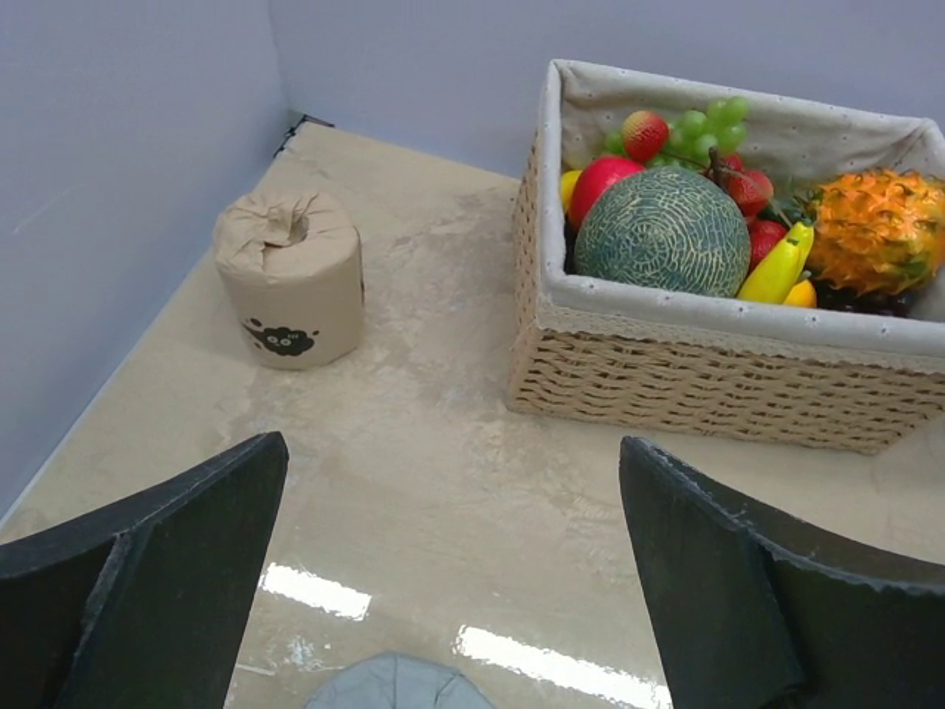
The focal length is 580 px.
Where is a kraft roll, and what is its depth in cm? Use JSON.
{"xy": [287, 250], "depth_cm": 41.5}
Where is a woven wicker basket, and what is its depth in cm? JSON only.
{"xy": [606, 353], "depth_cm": 41.3}
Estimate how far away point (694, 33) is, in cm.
51.4
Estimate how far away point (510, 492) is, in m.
0.46
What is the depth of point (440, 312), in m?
0.55
